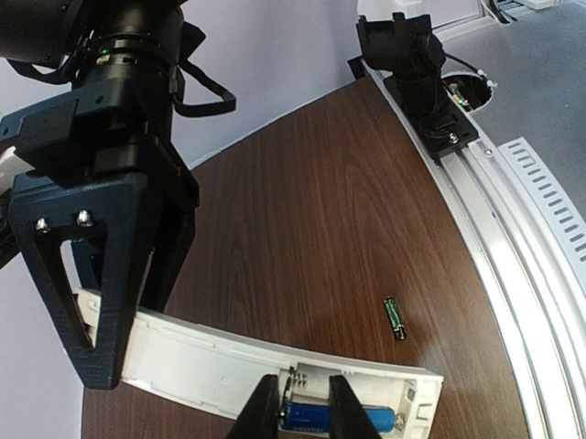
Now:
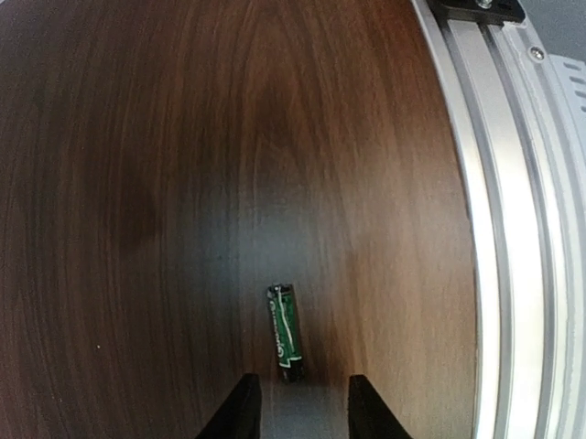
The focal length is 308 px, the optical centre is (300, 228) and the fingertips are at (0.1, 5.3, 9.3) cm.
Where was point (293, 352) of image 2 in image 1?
[400, 323]
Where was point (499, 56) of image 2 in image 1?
[469, 164]
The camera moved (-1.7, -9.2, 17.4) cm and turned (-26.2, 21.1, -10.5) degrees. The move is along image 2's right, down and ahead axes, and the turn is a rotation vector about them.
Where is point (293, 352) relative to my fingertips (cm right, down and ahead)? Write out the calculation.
Same point in image 1: (400, 323)
Lens distortion: small
Corrected for the turn = (400, 323) rotated by (26.2, -21.1, 10.5) degrees = (276, 182)
Disparity in y = 182 - 352 = -170 px
Pixels from centre = 182 - 228 = -46 px
Depth = (focal length * move down - pixels from centre * move ahead) / disparity = (308 * (-9.2) - (-46) * 17.4) / (-170) = (-2833.6 - (-800.4)) / (-170) = -2033.2 / (-170) = 12.0 cm
Right of the camera ~ -0.3 cm
Down from the camera ~ 5.0 cm
From the fingertips = (right, down, depth) - fingertips = (-0.3, 5.0, 12.0) - (0.1, 5.3, 9.3) = (-0.4, -0.3, 2.7) cm
Is that point where the fingertips would close? no
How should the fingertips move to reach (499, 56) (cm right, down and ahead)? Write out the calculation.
Same point in image 1: (469, 164)
Lens distortion: too large to triangulate
Depth by eye ~ 13.8 cm
Right of the camera ~ 11.9 cm
Down from the camera ~ -10.3 cm
From the fingertips = (right, down, depth) - fingertips = (11.9, -10.3, 13.8) - (0.1, 5.3, 9.3) = (11.8, -15.6, 4.5) cm
Is that point where the fingertips would close? no
